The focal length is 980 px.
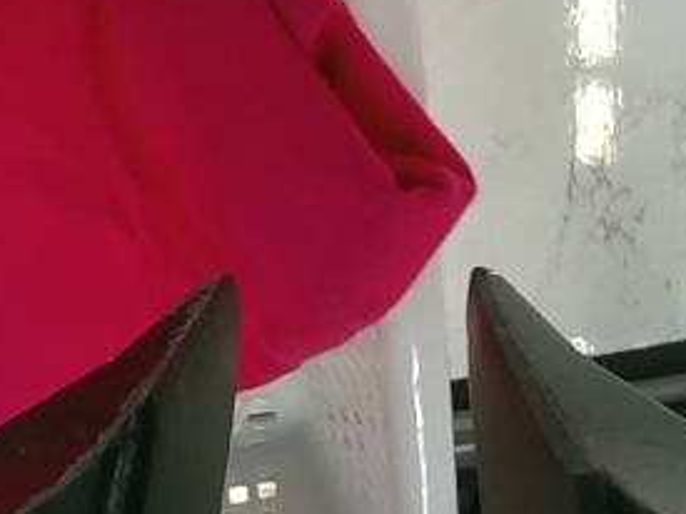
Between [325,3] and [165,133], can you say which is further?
[165,133]

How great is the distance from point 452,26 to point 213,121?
0.106m

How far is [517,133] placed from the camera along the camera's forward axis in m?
0.317

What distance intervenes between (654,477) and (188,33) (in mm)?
161

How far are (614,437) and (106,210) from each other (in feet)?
0.664

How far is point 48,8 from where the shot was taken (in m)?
0.242

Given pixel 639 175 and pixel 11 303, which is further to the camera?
pixel 639 175

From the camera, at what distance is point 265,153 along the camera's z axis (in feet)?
0.670

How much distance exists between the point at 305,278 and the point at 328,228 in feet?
0.070

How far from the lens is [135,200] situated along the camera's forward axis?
0.266 metres

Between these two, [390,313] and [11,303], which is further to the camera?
[11,303]

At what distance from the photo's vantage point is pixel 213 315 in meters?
0.125

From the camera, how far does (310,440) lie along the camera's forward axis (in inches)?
14.10

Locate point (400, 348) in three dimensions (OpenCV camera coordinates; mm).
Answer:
(13, 20, 224)

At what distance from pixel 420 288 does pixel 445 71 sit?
0.364 ft

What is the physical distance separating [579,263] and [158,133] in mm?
168

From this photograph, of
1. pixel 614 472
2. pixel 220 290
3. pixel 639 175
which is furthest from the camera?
pixel 639 175

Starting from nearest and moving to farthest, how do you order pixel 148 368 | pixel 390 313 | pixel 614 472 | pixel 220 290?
pixel 614 472, pixel 148 368, pixel 220 290, pixel 390 313

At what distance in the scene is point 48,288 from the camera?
0.896ft

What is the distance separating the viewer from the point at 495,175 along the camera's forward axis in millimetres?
325

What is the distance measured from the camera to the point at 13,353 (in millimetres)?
281

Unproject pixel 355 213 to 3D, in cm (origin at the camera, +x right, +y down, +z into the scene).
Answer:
(0.2, -0.9, 18.8)

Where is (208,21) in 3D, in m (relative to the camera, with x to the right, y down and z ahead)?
(-0.028, -0.049, 0.201)
